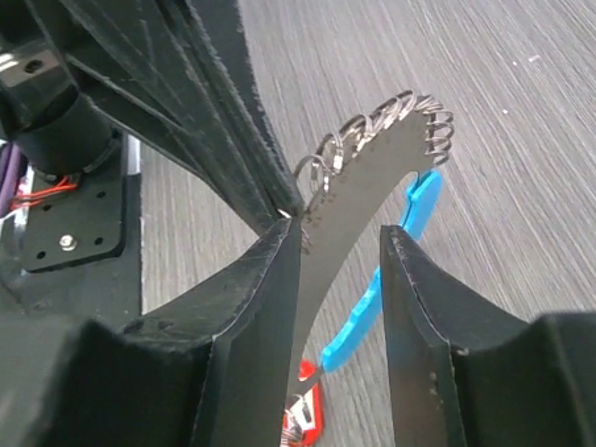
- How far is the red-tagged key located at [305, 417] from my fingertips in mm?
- 176 mm
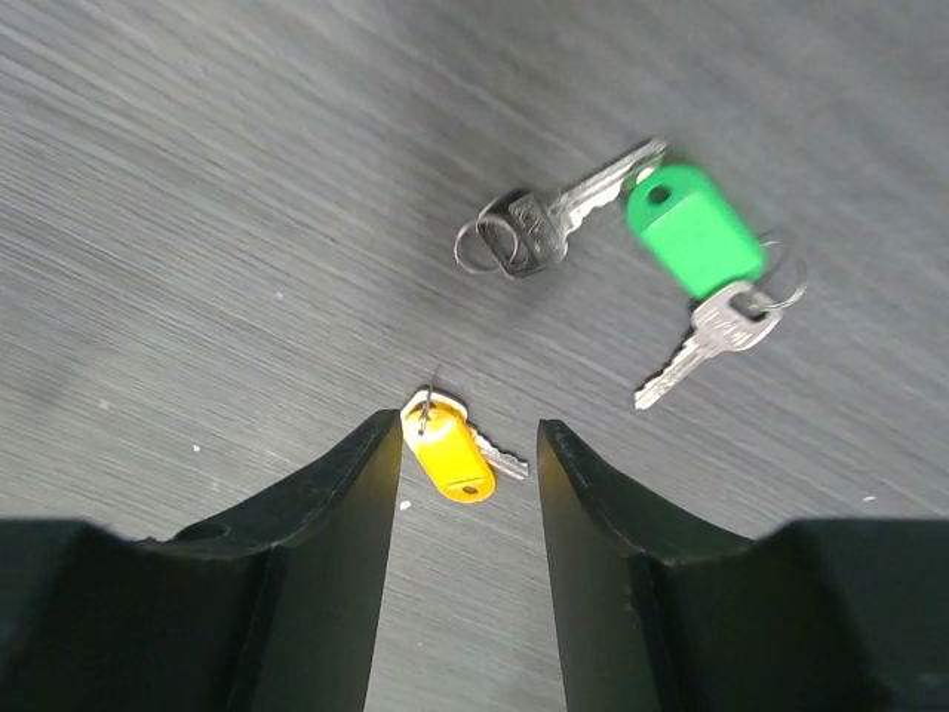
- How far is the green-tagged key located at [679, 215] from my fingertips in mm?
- 78 mm
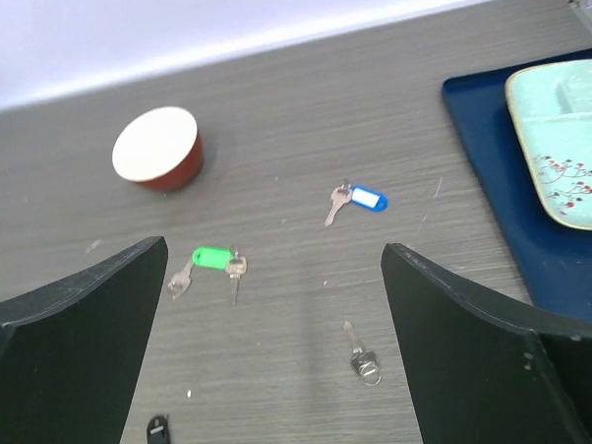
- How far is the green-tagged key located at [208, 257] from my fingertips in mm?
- 304 mm
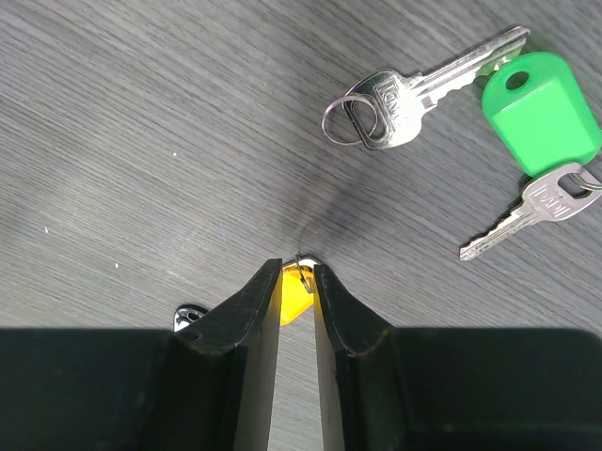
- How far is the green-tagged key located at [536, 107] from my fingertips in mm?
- 98 mm
